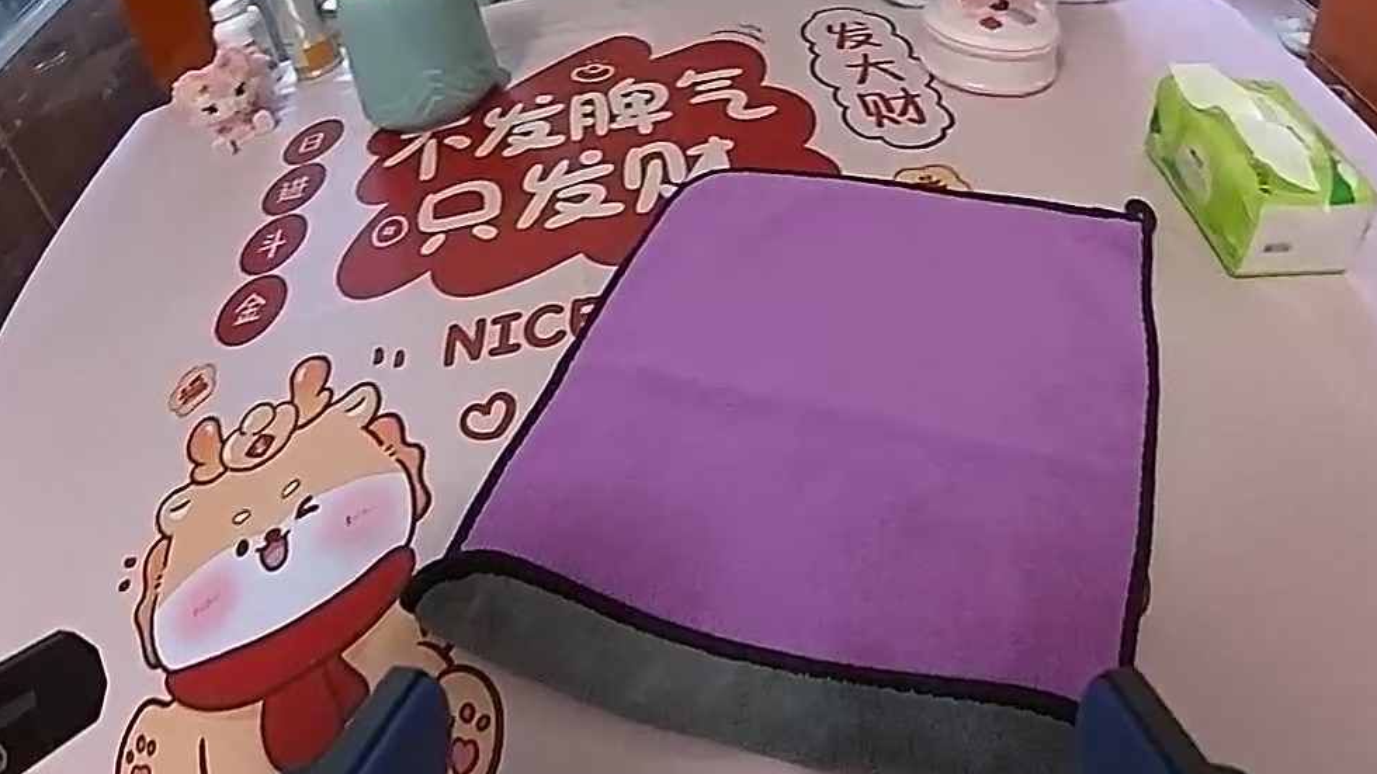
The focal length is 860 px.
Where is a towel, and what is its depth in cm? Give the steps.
Position in the image: (826, 493)
Opposite edges: (530, 416), (1148, 511)
Span in the image = √((1148 - 530)² + (511 - 416)²) = 625 px
Real span ≈ 29.5 cm
Distance from the camera = focal length · real span / span in the image = 860 · 29.5 / 625 = 40.6 cm
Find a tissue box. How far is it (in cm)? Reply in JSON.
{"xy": [1263, 183], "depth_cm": 41.3}
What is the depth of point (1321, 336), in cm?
42.0
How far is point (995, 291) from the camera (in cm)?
44.4
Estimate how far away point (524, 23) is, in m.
0.705
